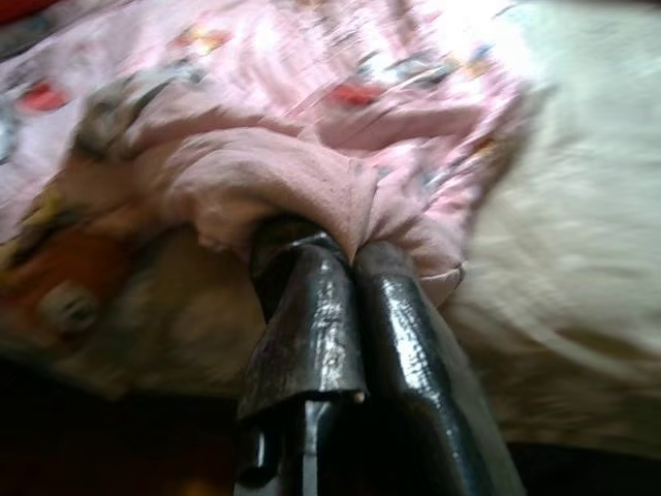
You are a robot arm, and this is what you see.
**Could you check which is nearer to the camera, pixel (588, 373) or pixel (378, 124)?**
Pixel (588, 373)

**Which one is closer up, pixel (101, 140) or pixel (322, 113)?**
Pixel (101, 140)

**Which is farther from the spot the photo was taken from, pixel (26, 215) or pixel (119, 53)?**
Pixel (119, 53)

**What's the z-distance of pixel (612, 319) from the camera?**
38.1 cm

**Using depth, how far is pixel (378, 124) from pixel (101, 140)?**
30.9 cm

**Taking depth into account, what's the distance between pixel (612, 319) and pixel (588, 373)?**
5.6 cm

